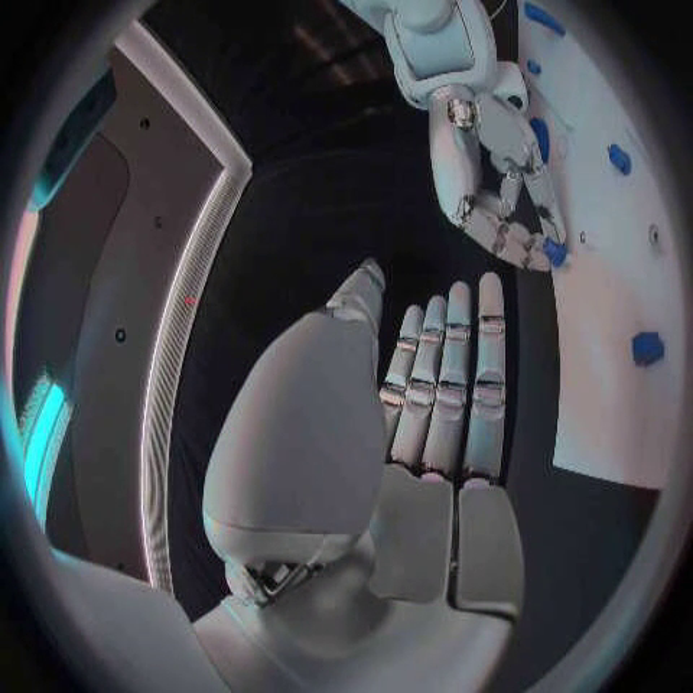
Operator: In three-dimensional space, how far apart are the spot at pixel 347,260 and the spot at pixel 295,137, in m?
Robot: Just about 0.90 m.
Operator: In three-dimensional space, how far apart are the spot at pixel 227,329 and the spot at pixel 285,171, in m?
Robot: Just about 0.89 m.
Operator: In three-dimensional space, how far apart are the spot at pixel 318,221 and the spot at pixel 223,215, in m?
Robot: Just about 0.89 m.
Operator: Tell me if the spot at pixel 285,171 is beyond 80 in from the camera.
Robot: no
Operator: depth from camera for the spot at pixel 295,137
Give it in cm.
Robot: It's roughly 95 cm from the lens.
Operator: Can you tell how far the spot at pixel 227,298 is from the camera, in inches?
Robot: I'd estimate 38 in.
